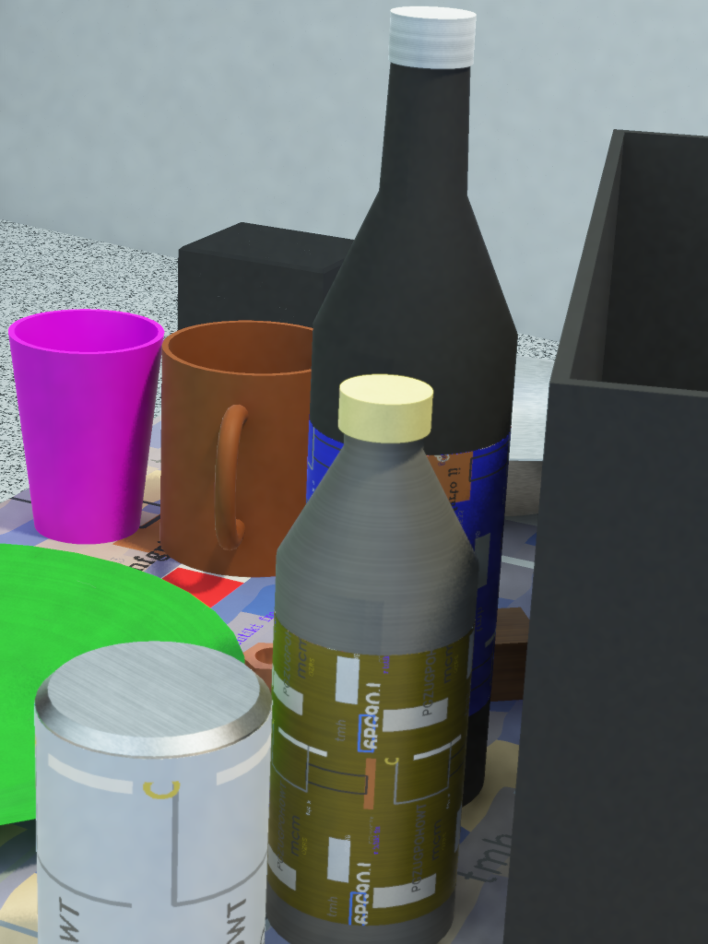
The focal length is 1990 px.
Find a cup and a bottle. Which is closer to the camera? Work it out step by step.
Cup: at (86, 418), depth ≈ 97.3 cm
Bottle: at (371, 687), depth ≈ 63.9 cm
Compare the depths: 63.9 < 97.3
Closer to the camera: bottle
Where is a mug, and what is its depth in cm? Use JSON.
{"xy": [233, 442], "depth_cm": 92.0}
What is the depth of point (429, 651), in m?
0.64
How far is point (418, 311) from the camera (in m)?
0.70
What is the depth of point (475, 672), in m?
0.76
